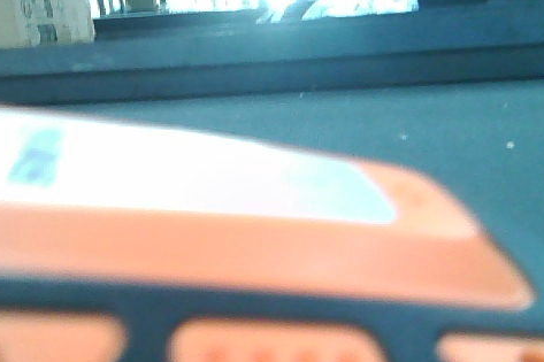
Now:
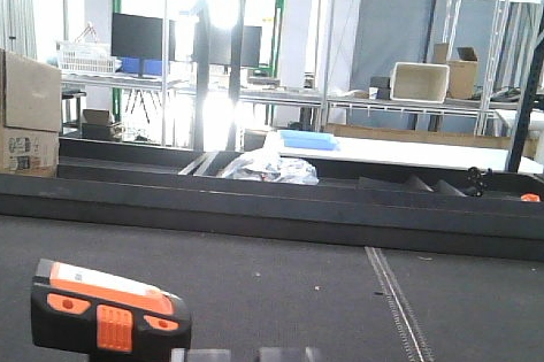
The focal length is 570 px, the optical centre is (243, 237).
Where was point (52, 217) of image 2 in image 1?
[95, 100]
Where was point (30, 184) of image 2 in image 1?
[59, 56]
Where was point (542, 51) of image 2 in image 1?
out of view
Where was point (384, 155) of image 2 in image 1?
out of view
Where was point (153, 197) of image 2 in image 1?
[225, 49]
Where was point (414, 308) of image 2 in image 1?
out of view
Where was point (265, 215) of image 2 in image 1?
[391, 51]
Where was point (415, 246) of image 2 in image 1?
out of view
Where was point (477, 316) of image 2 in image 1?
out of view
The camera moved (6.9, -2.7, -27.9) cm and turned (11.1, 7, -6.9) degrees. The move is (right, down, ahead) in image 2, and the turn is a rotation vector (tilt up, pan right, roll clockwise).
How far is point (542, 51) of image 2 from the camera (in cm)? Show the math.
In image 1: out of view, so can't triangulate
Estimated depth ≈ 184.4 cm
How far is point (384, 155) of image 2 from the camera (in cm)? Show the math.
In image 1: out of view, so can't triangulate
Estimated depth ≈ 220.5 cm
